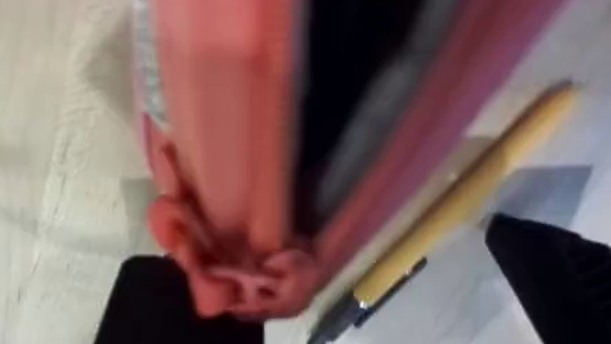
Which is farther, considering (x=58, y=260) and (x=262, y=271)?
(x=58, y=260)

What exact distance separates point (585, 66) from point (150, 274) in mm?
167

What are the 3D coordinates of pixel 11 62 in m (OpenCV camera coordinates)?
(-0.096, -0.036, 0.160)

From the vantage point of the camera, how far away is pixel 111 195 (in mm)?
186

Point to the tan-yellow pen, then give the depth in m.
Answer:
[467,197], 0.205 m

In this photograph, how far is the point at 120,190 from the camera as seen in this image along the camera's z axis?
18.6 cm

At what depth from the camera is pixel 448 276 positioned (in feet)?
0.748

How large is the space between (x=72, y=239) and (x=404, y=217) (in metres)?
0.133

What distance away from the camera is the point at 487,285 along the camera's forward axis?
234 mm

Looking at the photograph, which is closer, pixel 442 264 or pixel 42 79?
pixel 42 79

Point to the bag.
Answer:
(229, 120)

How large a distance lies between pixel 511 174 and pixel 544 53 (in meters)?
0.047

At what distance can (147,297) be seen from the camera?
13.4cm

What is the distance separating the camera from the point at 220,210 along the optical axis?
98 millimetres

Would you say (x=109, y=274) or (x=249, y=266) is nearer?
(x=249, y=266)

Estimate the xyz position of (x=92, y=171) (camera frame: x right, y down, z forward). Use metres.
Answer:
(-0.078, 0.000, 0.181)

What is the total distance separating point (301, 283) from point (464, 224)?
0.442ft

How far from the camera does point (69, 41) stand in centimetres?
16.0

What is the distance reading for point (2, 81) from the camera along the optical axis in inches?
6.38
